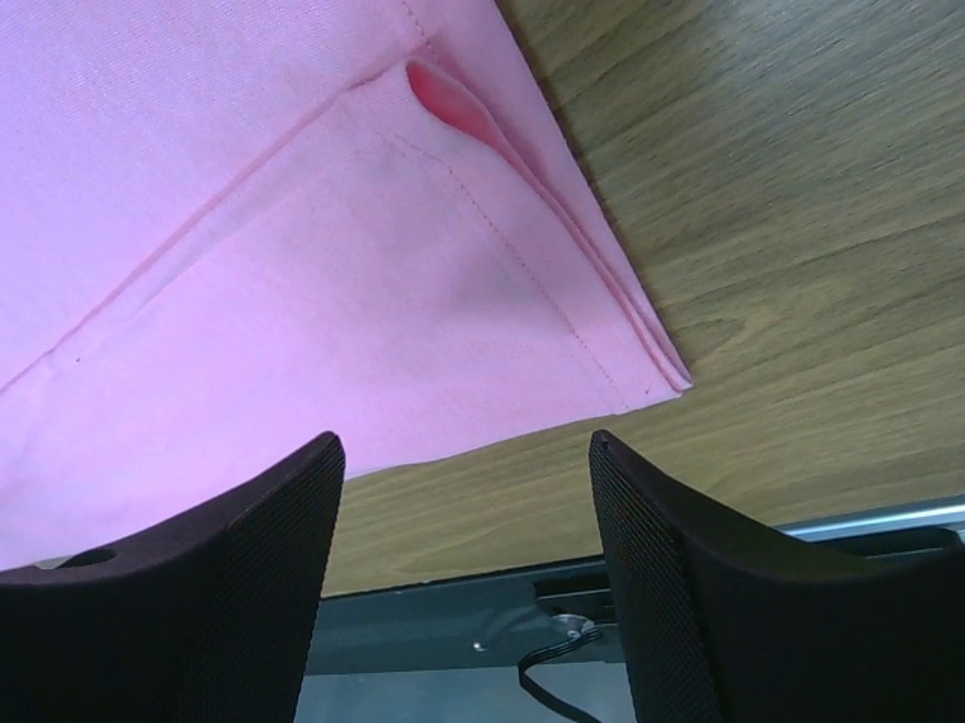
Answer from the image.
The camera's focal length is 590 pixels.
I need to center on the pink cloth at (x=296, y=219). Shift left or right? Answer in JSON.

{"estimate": "left"}

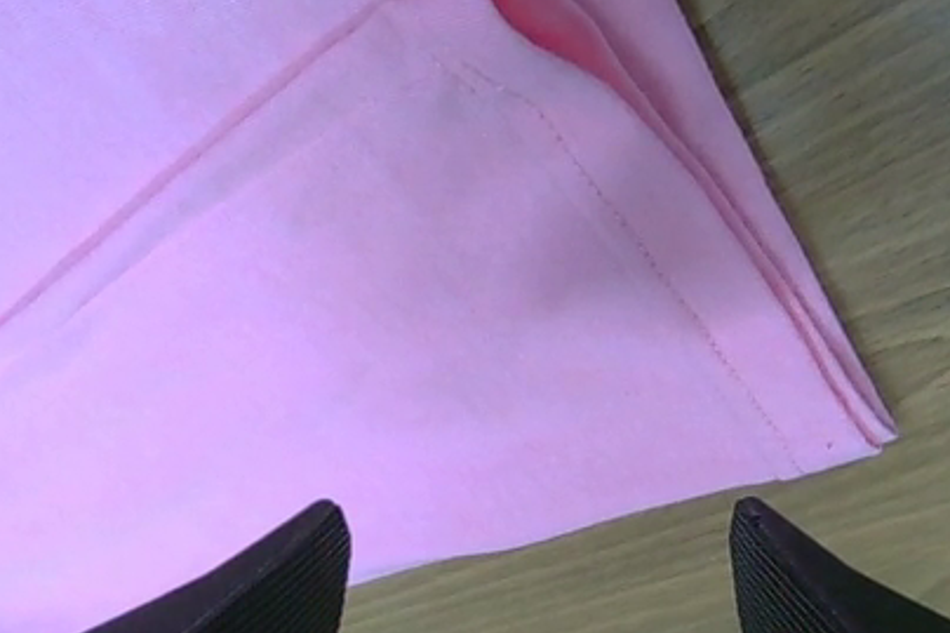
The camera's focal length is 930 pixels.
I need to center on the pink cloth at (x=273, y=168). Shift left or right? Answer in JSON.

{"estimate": "left"}

